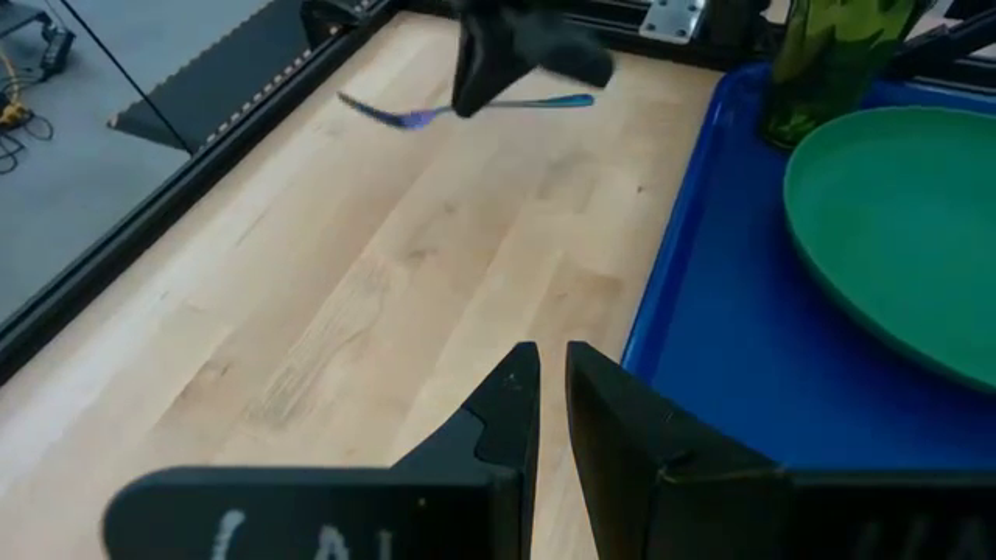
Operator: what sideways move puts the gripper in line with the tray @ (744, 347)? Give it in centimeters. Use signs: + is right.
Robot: 14.2
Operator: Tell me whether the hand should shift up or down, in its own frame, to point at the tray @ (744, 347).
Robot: down
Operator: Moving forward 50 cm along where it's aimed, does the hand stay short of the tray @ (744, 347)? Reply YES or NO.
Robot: NO
